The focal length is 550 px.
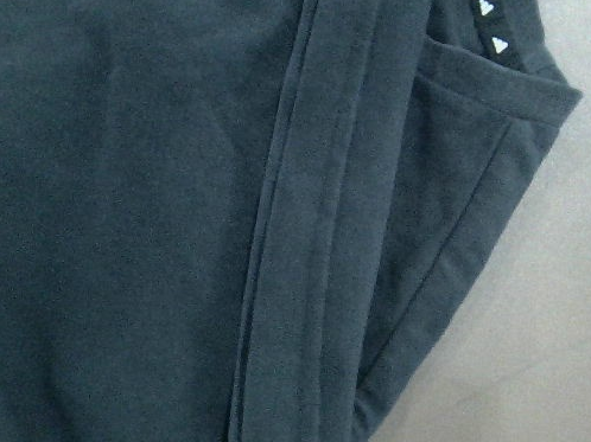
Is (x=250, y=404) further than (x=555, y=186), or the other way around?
(x=555, y=186)

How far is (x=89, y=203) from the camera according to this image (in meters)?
0.17

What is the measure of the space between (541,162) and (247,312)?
117 mm

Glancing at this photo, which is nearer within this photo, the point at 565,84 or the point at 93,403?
the point at 93,403

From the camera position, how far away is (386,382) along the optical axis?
0.17 metres

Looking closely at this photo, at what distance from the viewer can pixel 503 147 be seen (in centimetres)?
18.9

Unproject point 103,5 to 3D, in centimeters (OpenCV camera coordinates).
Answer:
(-6.5, -7.3, 18.9)

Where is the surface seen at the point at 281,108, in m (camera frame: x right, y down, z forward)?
(-0.005, -0.038, 0.184)

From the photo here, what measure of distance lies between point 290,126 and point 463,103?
6.3cm

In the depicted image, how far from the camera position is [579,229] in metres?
0.19

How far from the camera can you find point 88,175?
0.572 feet

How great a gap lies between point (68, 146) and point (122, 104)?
0.02m

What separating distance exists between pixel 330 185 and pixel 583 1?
0.13 metres

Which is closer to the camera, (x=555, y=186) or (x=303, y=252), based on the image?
(x=303, y=252)

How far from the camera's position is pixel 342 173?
176mm

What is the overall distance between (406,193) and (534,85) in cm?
5.9

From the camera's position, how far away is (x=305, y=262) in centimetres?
16.8

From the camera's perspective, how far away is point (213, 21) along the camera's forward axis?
0.19m

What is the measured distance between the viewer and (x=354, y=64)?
0.605 feet

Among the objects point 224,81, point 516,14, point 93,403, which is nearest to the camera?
point 93,403

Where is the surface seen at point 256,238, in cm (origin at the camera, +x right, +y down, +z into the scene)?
(-1.2, 0.6, 17.2)

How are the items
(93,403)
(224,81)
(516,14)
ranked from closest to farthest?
(93,403) < (224,81) < (516,14)

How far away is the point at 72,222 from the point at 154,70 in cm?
5.6
